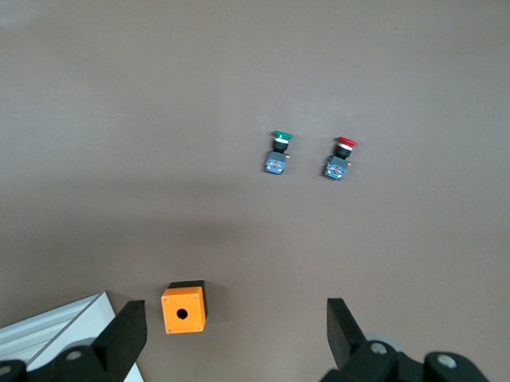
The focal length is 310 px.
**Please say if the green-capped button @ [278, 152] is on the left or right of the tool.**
It's right for the green-capped button @ [278, 152].

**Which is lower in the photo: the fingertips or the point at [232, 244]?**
The fingertips are lower in the photo.

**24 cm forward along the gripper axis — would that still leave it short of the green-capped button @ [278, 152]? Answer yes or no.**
Yes

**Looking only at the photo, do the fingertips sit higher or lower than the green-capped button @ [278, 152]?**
In the photo, the fingertips appear lower than the green-capped button @ [278, 152].

